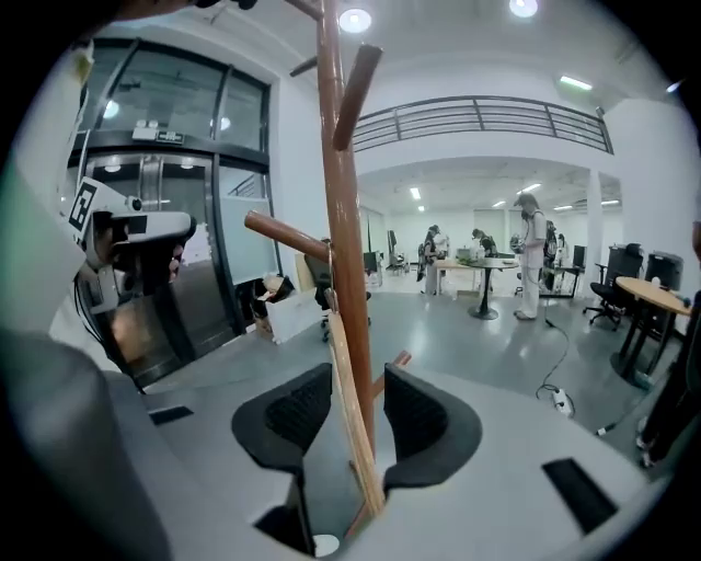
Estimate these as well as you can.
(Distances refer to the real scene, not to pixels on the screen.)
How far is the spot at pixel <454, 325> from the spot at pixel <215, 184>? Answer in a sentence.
The real-world distance between the spot at pixel <454, 325> and the spot at pixel <215, 184> is approximately 3.78 m.
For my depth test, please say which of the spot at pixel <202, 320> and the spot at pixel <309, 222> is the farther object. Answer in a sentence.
Seen from the camera, of the spot at pixel <202, 320> and the spot at pixel <309, 222> the further one is the spot at pixel <309, 222>.
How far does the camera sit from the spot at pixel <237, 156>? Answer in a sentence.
Measured from the camera, the spot at pixel <237, 156> is 1.84 m away.
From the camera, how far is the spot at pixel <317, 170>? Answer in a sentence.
From the viewpoint of this photo, the spot at pixel <317, 170> is 3.15 m away.
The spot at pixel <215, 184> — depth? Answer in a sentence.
As far as I can tell, the spot at pixel <215, 184> is 1.66 m from the camera.
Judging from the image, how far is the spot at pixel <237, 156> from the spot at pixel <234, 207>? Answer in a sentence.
The direct distance between the spot at pixel <237, 156> and the spot at pixel <234, 207> works out to 0.82 m.
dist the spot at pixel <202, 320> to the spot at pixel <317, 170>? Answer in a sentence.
The real-world distance between the spot at pixel <202, 320> and the spot at pixel <317, 170> is approximately 3.48 m.
